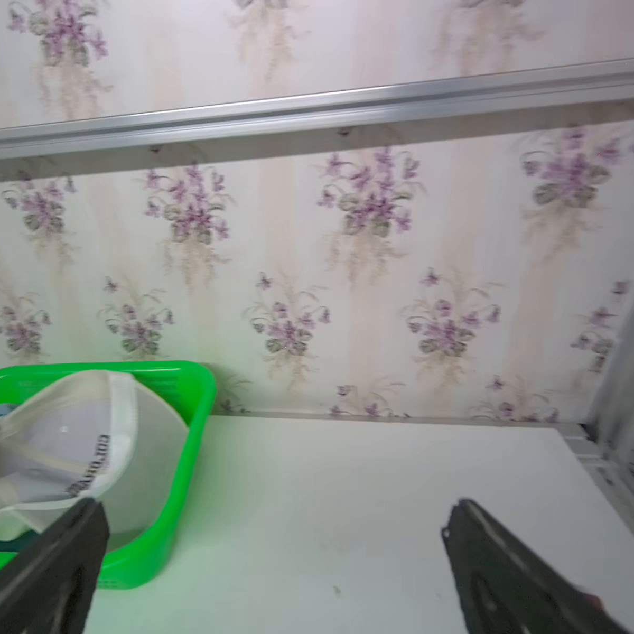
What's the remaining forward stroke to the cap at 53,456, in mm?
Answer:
Approx. 255 millimetres.
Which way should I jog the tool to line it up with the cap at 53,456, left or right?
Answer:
My answer: left.
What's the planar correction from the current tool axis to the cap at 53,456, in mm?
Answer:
Shift 268 millimetres to the left and 254 millimetres down.
